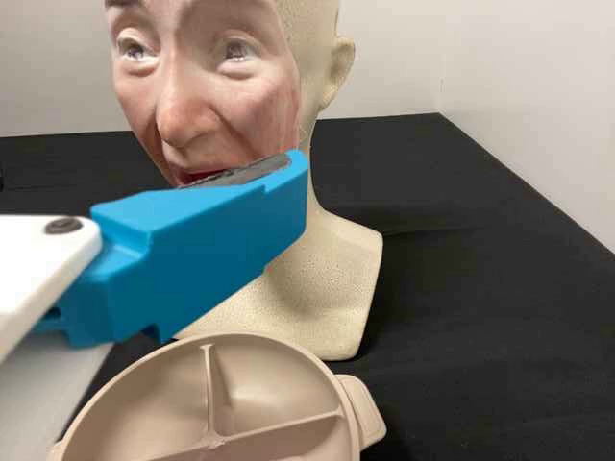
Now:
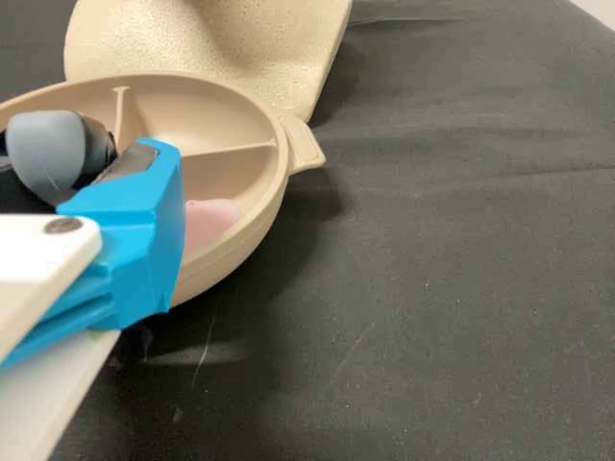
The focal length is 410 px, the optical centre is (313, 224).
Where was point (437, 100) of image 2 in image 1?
[466, 324]
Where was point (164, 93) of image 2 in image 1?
[240, 347]
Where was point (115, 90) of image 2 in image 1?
[202, 348]
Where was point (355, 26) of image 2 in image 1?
hidden
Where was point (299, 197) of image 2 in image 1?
hidden
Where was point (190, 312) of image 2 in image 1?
out of view
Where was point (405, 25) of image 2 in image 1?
[424, 236]
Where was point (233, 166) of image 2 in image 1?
[306, 434]
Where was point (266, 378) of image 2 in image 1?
out of view
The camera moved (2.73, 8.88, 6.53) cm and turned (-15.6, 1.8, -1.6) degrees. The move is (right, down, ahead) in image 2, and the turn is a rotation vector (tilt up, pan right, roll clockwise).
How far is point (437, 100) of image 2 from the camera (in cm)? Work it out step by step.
Same point in image 1: (466, 324)
Lens distortion: small
With the camera's turn undone = (466, 324) rotated by (15.6, -1.8, 1.6) degrees = (446, 214)
Disparity in y = 214 - 100 = 114 px
Pixels from centre = 214 - 224 = -10 px
Depth = (focal length * move down - pixels from centre * move ahead) / disparity = (410 * 8.88 - (-10) * 6.53) / 114 = (3640.8 - (-65.3)) / 114 = 3706.1 / 114 = 32.5 cm
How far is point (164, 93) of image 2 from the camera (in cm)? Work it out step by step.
Same point in image 1: (240, 347)
Lens distortion: small
With the camera's turn undone = (240, 347) rotated by (15.6, -1.8, 1.6) degrees = (228, 230)
Disparity in y = 230 - 93 = 137 px
Pixels from centre = 230 - 224 = 6 px
Depth = (focal length * move down - pixels from centre * move ahead) / disparity = (410 * 8.88 - 6 * 6.53) / 137 = (3640.8 - 39.18) / 137 = 3601.62 / 137 = 26.3 cm
